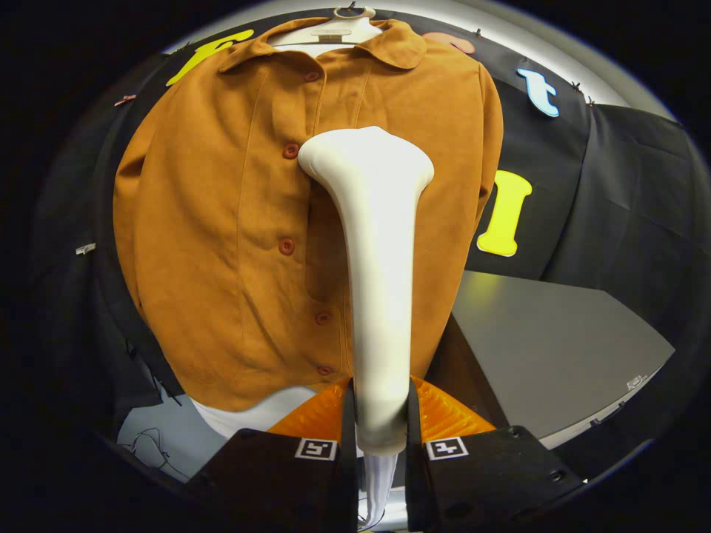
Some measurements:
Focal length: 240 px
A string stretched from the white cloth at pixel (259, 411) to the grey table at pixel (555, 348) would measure 0.39 metres.
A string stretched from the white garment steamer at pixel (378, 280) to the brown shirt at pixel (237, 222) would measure 0.16 metres.
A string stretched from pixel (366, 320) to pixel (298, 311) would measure 0.13 metres.
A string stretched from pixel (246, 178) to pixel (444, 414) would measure 0.25 metres.
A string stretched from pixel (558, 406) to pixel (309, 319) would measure 0.25 metres.
